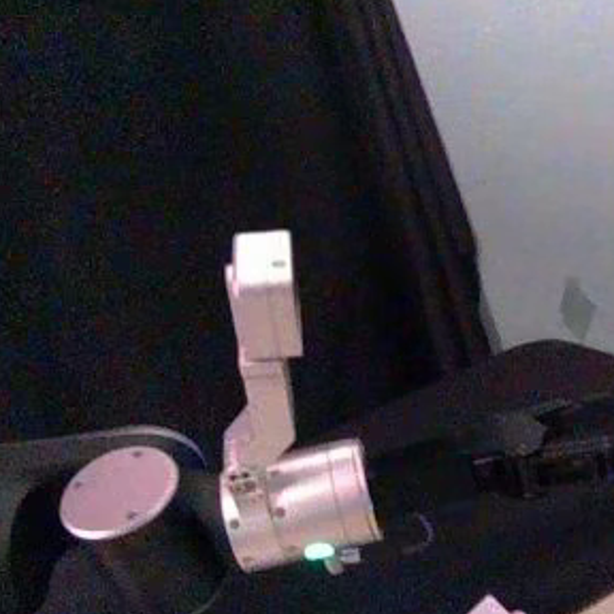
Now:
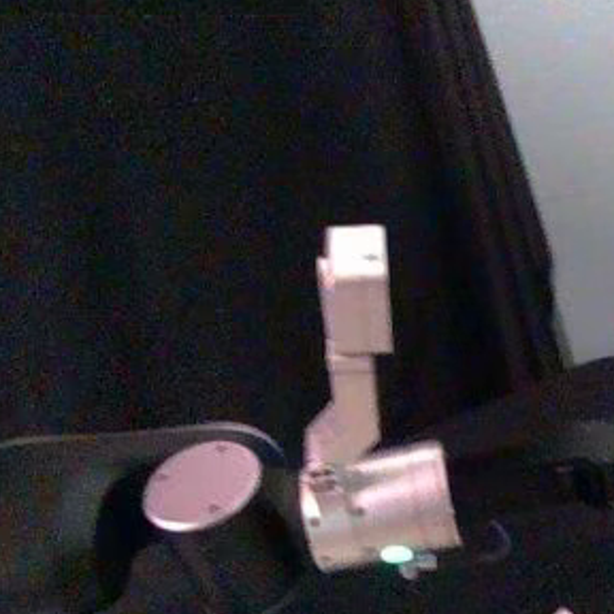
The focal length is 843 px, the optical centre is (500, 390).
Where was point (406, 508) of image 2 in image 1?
[326, 506]
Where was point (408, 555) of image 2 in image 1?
[330, 551]
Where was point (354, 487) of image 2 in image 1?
[274, 487]
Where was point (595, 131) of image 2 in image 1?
[514, 118]
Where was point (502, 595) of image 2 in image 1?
[429, 584]
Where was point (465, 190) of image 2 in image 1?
[388, 178]
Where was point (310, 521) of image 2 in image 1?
[230, 523]
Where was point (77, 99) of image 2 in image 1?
out of view
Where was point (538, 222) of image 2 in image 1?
[461, 209]
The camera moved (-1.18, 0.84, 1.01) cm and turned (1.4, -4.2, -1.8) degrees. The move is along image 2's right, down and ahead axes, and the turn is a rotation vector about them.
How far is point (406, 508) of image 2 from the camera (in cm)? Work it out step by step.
Match in image 1: (326, 506)
Lens distortion: small
With the camera's turn undone = (326, 506) rotated by (-1.4, 4.2, 1.8) degrees = (385, 521)
Parallax in x = 385 - 406 = -21 px
Pixels from centre = 385 - 500 = -115 px
Depth = (focal length * move right - pixels from centre * move ahead) / parallax = (843 * (-1.18) - (-115) * 1.01) / (-21) = (-994.74 - (-116.15)) / (-21) = -878.59 / (-21) = 41.8 cm
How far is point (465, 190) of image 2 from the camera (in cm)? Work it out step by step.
Match in image 1: (388, 178)
Lens distortion: small
With the camera's turn undone = (388, 178) rotated by (-1.4, 4.2, 1.8) degrees = (457, 199)
Parallax in y = 199 - 190 = 9 px, too small to triangulate
Depth ≈ 101.3 cm
